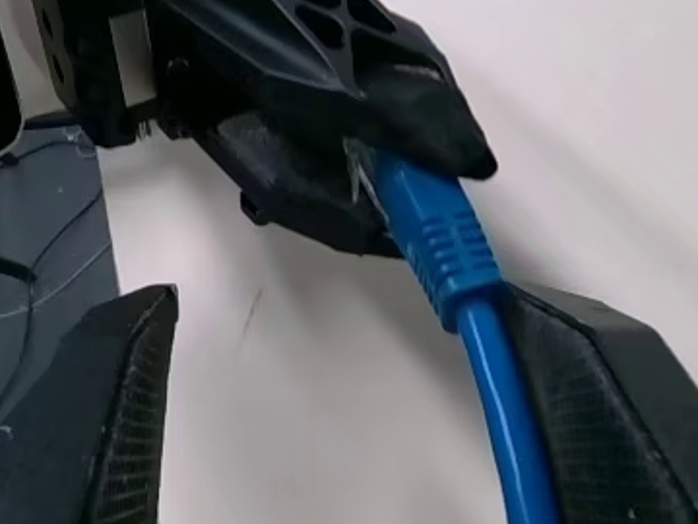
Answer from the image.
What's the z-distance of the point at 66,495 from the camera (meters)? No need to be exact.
0.06 meters
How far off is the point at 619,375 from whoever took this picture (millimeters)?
72 millimeters
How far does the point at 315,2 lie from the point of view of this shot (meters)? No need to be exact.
0.13 meters
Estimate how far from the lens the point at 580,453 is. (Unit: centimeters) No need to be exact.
8 centimeters
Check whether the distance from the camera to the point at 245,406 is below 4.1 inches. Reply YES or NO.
NO
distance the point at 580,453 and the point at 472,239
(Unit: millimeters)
35 millimeters
